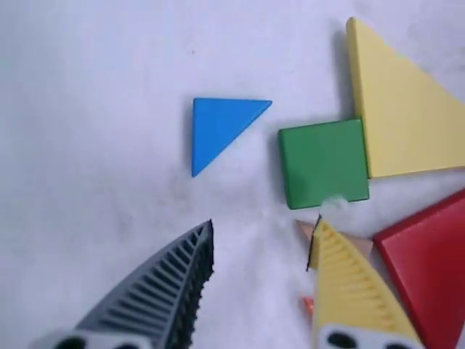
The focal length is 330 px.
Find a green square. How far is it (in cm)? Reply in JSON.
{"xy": [323, 163], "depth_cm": 14.2}
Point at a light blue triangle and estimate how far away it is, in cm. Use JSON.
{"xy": [219, 127], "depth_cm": 14.2}
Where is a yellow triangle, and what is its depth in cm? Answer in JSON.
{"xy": [407, 117], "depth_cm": 14.1}
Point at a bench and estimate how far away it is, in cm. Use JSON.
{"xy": [88, 109], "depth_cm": 15.2}
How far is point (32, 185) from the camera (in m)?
0.154
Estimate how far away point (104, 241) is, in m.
0.155
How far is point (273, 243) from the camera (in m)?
0.153
